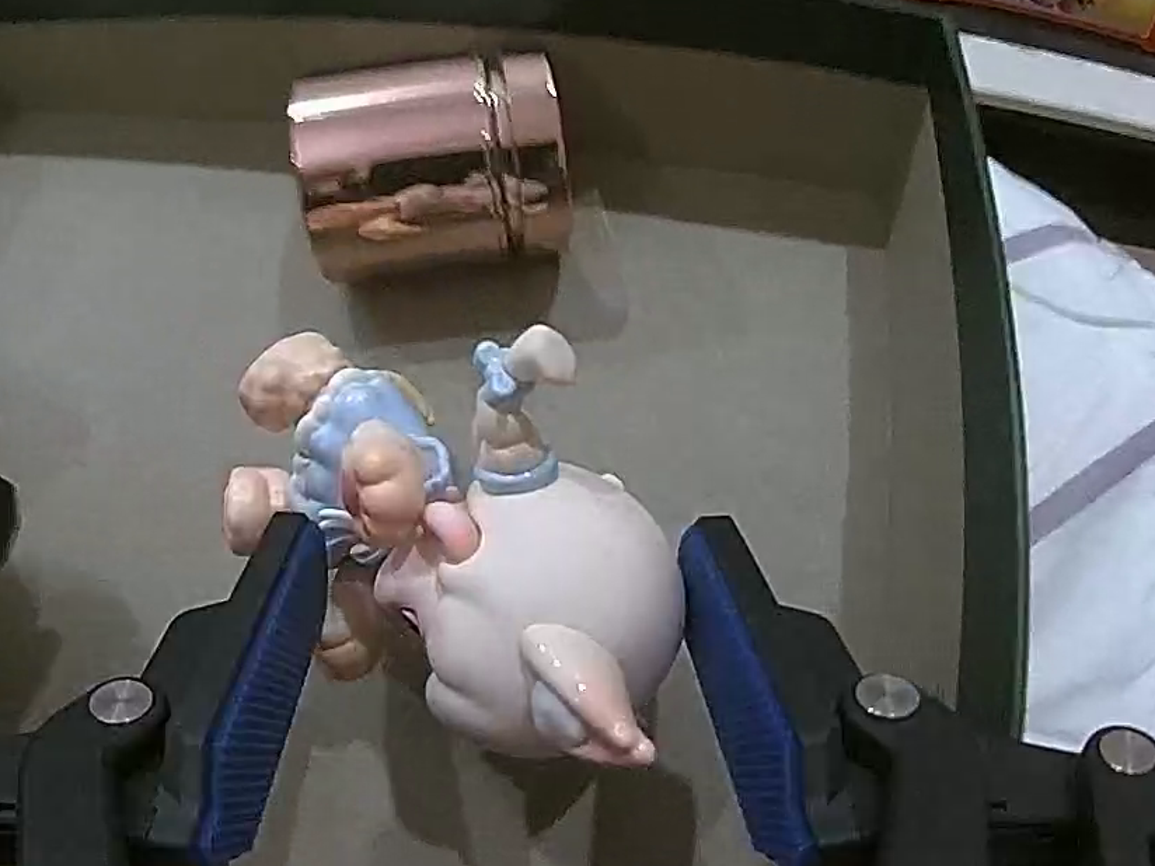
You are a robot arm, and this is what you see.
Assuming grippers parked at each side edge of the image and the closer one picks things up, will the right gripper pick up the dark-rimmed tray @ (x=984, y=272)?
yes
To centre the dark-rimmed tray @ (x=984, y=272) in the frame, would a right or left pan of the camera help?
right
